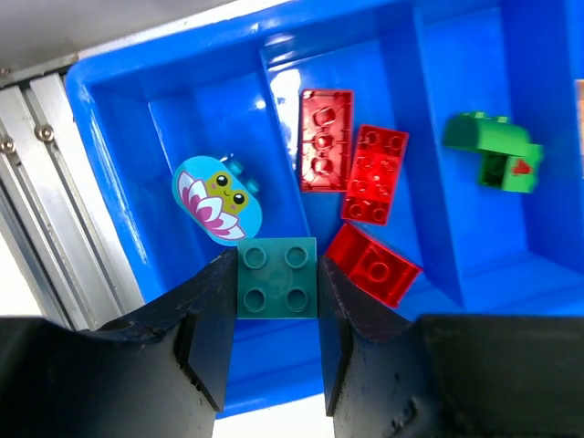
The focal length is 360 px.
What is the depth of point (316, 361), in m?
0.21
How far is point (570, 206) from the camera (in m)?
0.22
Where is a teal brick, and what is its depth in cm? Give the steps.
Location: (277, 278)
Edge pixels: (277, 238), (277, 318)
Apparent span = 318 - 238 = 80 px
Real span ≈ 3.1 cm
Depth = focal length × real span / apparent span = 360 × 3.1 / 80 = 13.9 cm
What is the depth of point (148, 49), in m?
0.16
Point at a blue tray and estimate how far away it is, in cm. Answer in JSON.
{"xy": [109, 173], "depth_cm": 16.8}
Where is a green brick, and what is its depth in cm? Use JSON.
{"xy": [493, 147], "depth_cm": 20.9}
